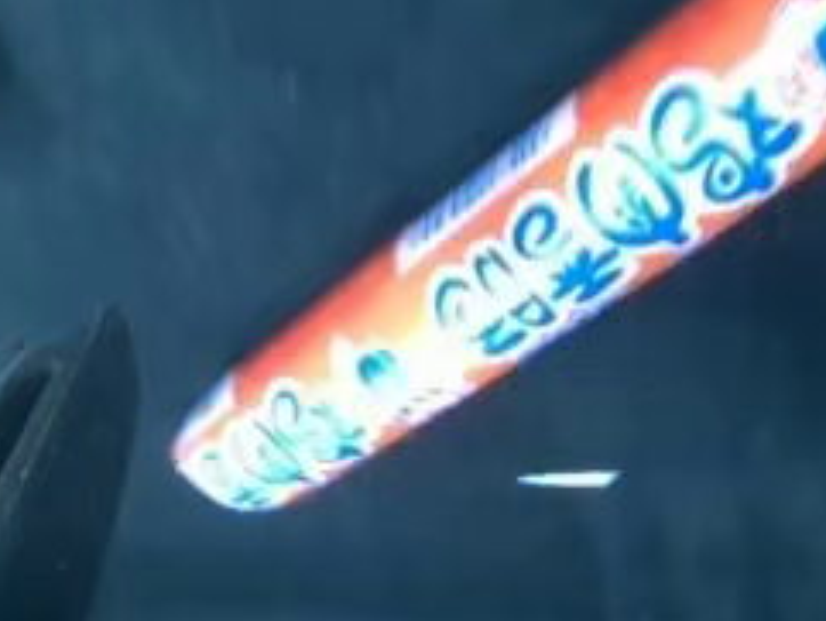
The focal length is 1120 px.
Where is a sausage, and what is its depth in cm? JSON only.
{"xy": [824, 29], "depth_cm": 13.3}
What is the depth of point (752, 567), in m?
0.23
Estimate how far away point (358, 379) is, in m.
0.19
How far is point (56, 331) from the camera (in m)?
0.23
